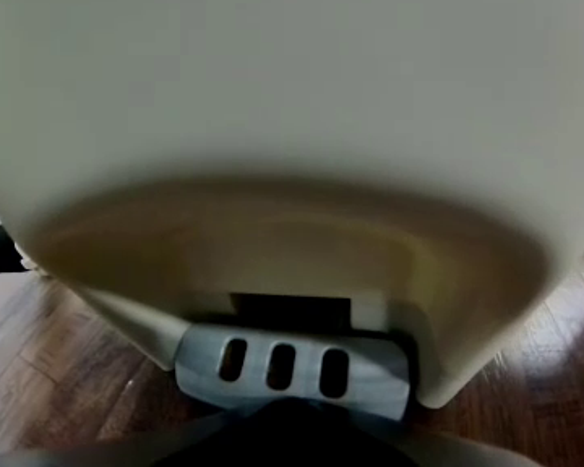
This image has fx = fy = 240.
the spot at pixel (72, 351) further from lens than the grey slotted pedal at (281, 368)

yes

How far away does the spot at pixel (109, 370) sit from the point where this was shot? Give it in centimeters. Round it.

Approximately 12 cm.

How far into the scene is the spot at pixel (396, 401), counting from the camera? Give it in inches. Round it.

Estimated at 3 in.

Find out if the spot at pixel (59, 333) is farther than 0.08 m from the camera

yes

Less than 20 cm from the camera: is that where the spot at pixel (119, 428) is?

yes

